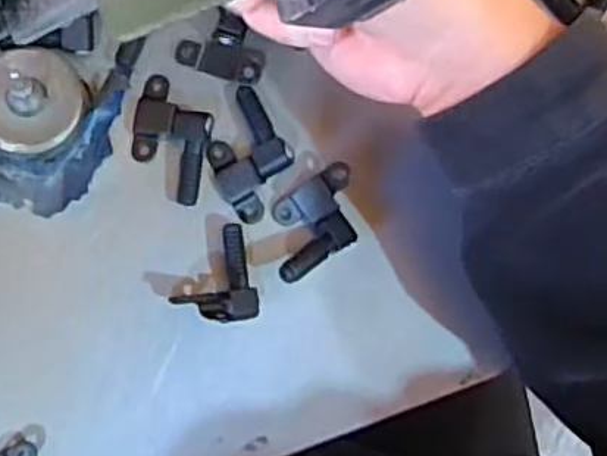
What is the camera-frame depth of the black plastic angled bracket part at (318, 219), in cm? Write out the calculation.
Edge pixels: (345, 163), (284, 282)
True span across the line of sight ≈ 5.1 cm
Span in the image = sqrt((345 - 284)^2 + (282 - 163)^2) = 134 px
Focal length ≈ 840 px
Depth = focal length * true span / span in the image = 840 * 5.1 / 134 = 32.0 cm
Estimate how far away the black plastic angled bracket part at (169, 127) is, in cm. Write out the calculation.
Edge pixels: (153, 75), (193, 205)
True span across the line of sight ≈ 5.2 cm
Span in the image = sqrt((193 - 153)^2 + (205 - 75)^2) = 136 px
Depth = focal length * true span / span in the image = 840 * 5.2 / 136 = 32.1 cm
